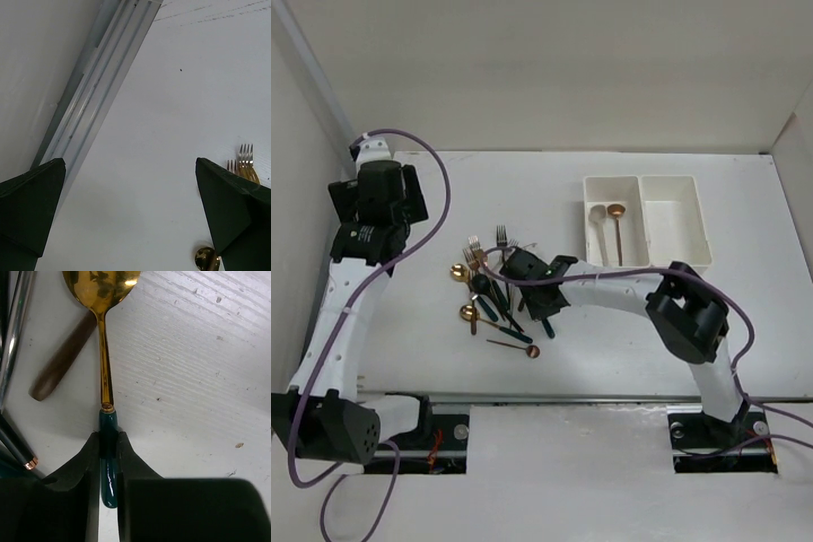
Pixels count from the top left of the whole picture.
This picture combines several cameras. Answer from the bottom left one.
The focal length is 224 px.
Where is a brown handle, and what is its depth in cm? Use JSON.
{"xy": [61, 367], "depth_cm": 12.3}
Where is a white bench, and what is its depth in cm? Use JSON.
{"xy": [208, 384], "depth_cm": 13.5}
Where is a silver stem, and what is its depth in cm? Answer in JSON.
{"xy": [13, 344], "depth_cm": 12.0}
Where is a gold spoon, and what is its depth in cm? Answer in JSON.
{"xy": [103, 350], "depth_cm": 11.9}
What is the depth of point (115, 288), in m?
0.10
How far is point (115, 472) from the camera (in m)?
0.08
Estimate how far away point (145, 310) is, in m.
0.12
